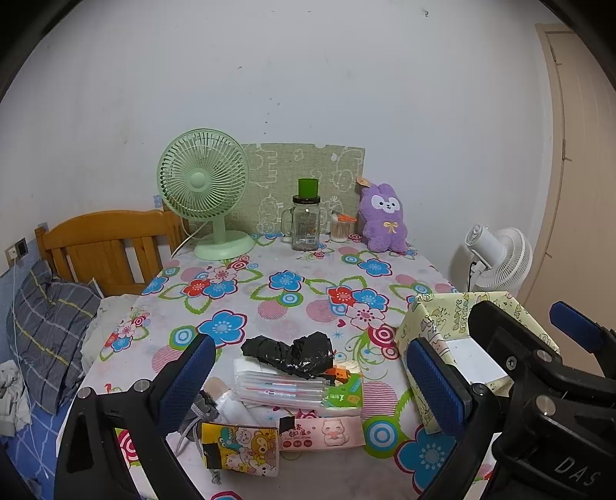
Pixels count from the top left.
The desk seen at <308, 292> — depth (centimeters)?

45.8 centimeters

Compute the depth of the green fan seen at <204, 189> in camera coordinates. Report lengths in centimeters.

44.5 centimeters

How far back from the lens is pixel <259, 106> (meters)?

0.558 meters

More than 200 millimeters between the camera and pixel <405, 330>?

yep

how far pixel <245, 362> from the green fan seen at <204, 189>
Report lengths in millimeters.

363 millimeters

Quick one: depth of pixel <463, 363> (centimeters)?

28.0 centimeters

